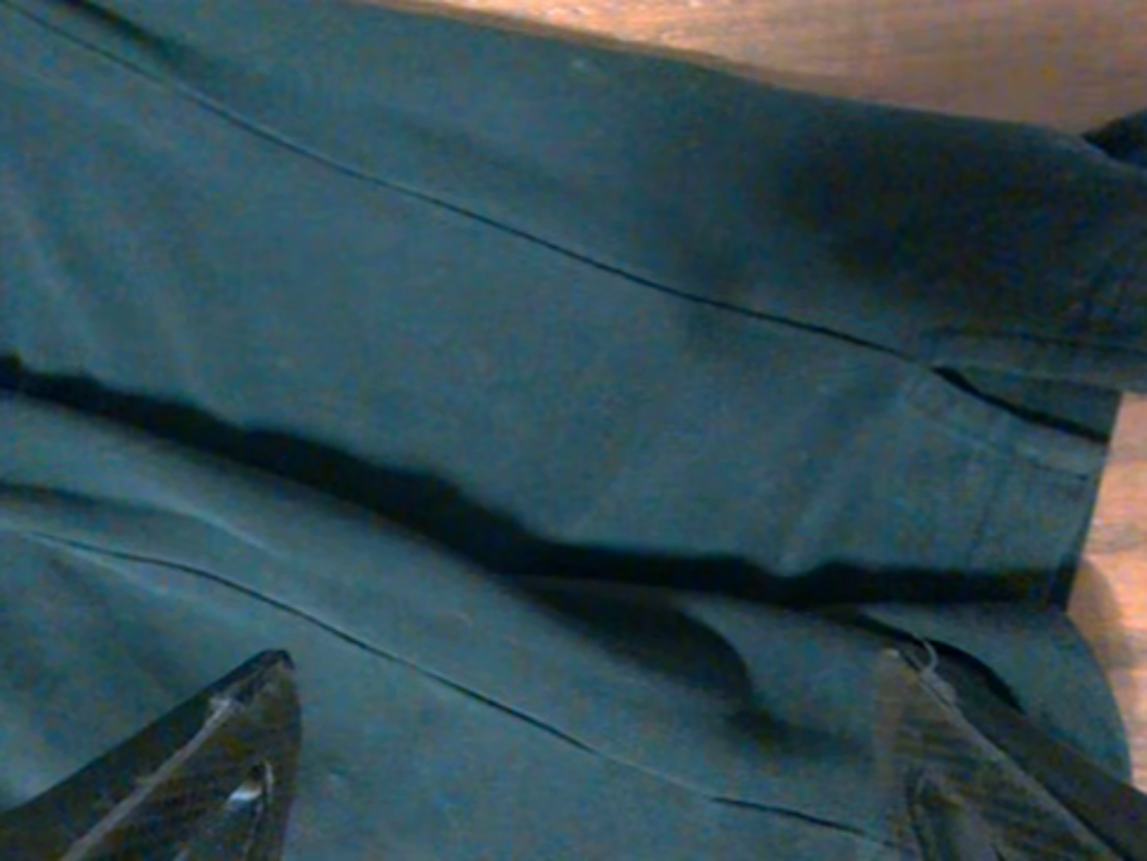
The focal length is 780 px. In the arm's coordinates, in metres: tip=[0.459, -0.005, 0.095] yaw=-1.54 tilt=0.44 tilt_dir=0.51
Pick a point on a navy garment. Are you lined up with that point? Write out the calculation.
Navy garment: pixel (531, 371)
Going straight down, the gripper lands at: (670, 549)
Offset right in the image ≈ -0.037 m
Offset up in the image ≈ 0.045 m
Image right, in the arm's axes = (cos(yaw), sin(yaw)) = (cos(-1.54), sin(-1.54)) = (0.031, -1.000)
Image up, in the arm's axes = (-sin(yaw), cos(yaw)) = (1.000, 0.031)
Move = offset right × image right + offset up × image up = -0.037 × (0.031, -1.000) + 0.045 × (1.000, 0.031) = (0.044, 0.038) m
New position = tip + move = (0.459, -0.005) + (0.044, 0.038) = (0.503, 0.033) m
Distance to move = √(0.044² + 0.038²) = 0.058 m
Lined up (within 0.02 m)? 0.058 ≥ 0.02, so no
